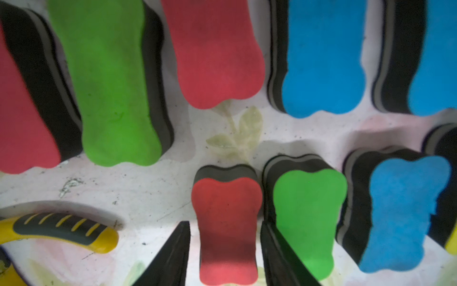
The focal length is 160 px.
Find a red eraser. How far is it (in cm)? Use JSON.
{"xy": [226, 198], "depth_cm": 8.4}
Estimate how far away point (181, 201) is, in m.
0.108
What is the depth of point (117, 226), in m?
0.113
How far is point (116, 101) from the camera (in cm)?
7.0
